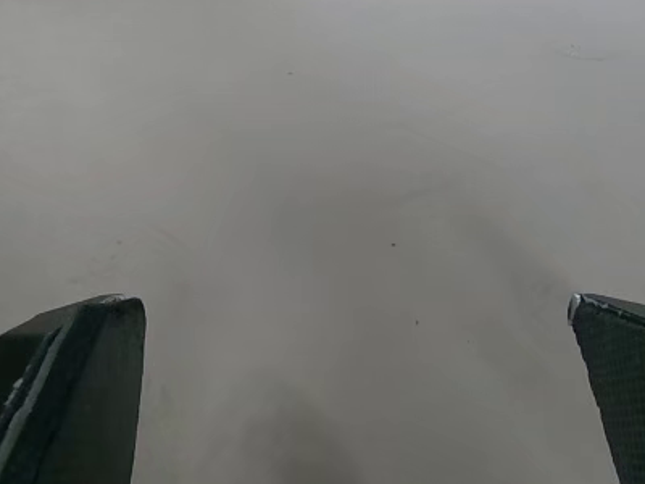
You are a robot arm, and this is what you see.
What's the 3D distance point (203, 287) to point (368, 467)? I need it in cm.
Just about 5.1cm.

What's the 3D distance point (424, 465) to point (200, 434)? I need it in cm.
Just about 4.0cm.

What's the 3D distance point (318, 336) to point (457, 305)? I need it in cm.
Just about 3.0cm.

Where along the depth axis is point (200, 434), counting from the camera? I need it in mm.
112mm or so.

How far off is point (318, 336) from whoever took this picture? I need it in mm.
126mm, roughly.

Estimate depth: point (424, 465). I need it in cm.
Estimated at 10.7cm.

